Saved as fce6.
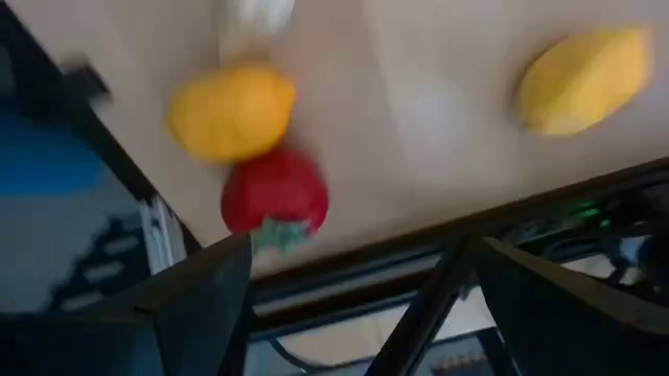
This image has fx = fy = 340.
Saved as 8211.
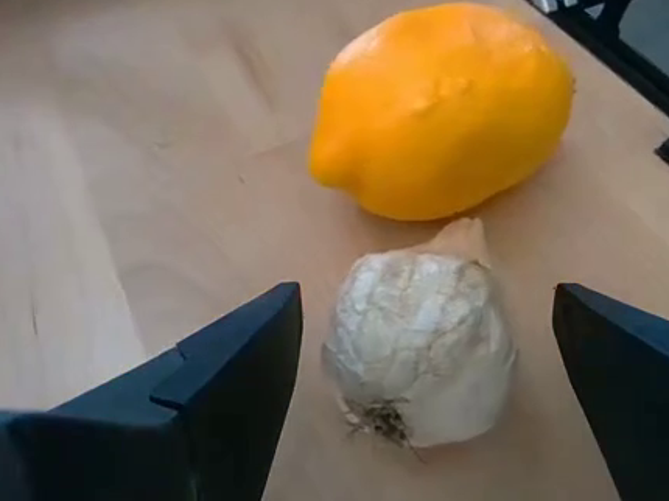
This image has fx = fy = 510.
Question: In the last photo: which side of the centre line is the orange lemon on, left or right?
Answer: Right.

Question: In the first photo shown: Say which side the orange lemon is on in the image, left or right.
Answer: Left.

